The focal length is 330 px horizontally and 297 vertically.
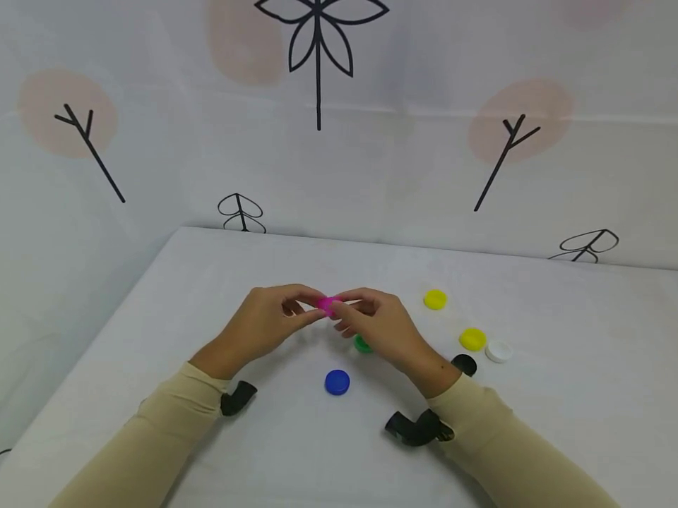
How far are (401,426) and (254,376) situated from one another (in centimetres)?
19.8

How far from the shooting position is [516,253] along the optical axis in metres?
0.61

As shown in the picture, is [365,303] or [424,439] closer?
[424,439]

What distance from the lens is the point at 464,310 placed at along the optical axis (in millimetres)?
512

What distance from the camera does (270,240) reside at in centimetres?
65.2

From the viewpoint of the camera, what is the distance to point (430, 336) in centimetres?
48.9

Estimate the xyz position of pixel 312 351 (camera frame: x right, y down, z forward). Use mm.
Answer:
(-39, 155, 473)

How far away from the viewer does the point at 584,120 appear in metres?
0.42

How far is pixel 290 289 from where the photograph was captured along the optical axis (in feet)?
1.30

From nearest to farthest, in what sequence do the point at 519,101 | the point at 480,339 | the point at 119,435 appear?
the point at 119,435, the point at 519,101, the point at 480,339

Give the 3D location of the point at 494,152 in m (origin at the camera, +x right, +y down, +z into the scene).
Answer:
(0.211, -0.153, 0.462)

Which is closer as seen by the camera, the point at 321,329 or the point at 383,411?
the point at 383,411

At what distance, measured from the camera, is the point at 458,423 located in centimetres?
32.7

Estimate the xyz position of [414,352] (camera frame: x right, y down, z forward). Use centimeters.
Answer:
(8.0, 11.7, 35.7)

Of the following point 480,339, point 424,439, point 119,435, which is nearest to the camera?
point 119,435

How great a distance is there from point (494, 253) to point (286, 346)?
41.4 centimetres

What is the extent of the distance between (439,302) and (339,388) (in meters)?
0.21

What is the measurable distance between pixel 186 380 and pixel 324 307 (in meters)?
0.18

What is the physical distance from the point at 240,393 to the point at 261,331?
10.2 centimetres

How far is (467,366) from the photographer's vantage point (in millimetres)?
445

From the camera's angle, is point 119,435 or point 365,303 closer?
point 119,435

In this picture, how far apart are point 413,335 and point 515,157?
312 millimetres

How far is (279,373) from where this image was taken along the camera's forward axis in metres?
0.45
